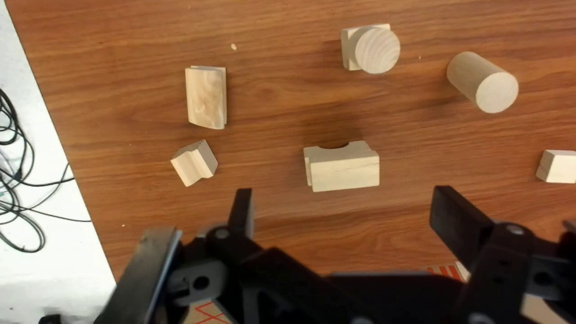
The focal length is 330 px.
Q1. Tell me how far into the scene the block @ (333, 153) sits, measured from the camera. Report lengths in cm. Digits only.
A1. 31.3

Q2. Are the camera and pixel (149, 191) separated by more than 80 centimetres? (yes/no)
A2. No.

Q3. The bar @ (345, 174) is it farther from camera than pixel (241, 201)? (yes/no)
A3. Yes.

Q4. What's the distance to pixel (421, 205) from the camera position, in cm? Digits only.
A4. 36.2

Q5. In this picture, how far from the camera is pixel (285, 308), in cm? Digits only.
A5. 8.0

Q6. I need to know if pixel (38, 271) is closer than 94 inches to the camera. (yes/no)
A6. Yes.

